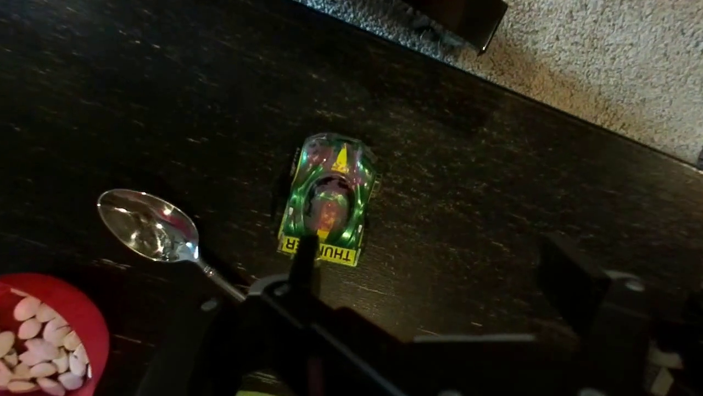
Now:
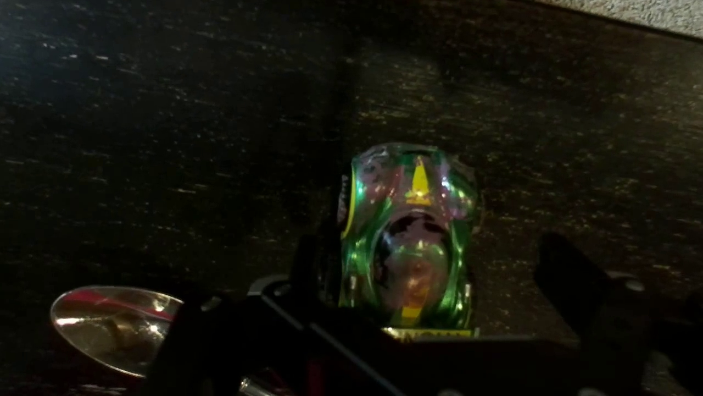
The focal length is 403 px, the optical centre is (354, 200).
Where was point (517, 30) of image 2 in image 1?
[423, 76]
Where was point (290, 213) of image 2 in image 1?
[260, 167]
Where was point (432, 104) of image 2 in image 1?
[363, 113]
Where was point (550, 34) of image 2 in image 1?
[443, 82]
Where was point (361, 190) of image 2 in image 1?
[305, 157]
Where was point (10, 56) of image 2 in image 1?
[96, 34]
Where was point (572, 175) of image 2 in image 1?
[446, 174]
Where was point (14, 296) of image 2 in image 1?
[67, 190]
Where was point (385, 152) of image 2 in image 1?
[325, 137]
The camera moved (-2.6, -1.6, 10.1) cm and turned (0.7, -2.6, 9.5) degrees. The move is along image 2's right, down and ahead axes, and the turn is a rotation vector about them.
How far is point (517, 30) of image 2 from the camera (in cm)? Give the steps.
In image 1: (423, 76)
Lens distortion: small
Without the rotation = (423, 76) rotated by (-0.7, 2.6, -9.5) degrees = (420, 69)
Disparity in x = 420 − 517 = -97 px
Pixels from centre = 420 − 354 = 66 px
Depth = (focal length × move right − pixels from centre × move ahead) ÷ disparity = (403 × (-2.6) − 66 × 10.1) ÷ (-97) = (-1047.8 − 666.6) ÷ (-97) = -1714.4 ÷ (-97) = 17.7 cm
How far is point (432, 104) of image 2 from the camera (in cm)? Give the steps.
In image 1: (363, 113)
Lens distortion: small
Without the rotation = (363, 113) rotated by (-0.7, 2.6, -9.5) degrees = (367, 116)
Disparity in x = 367 − 432 = -65 px
Pixels from centre = 367 − 354 = 13 px
Depth = (focal length × move right − pixels from centre × move ahead) ÷ disparity = (403 × (-2.6) − 13 × 10.1) ÷ (-65) = (-1047.8 − 131.3) ÷ (-65) = -1179.1 ÷ (-65) = 18.1 cm
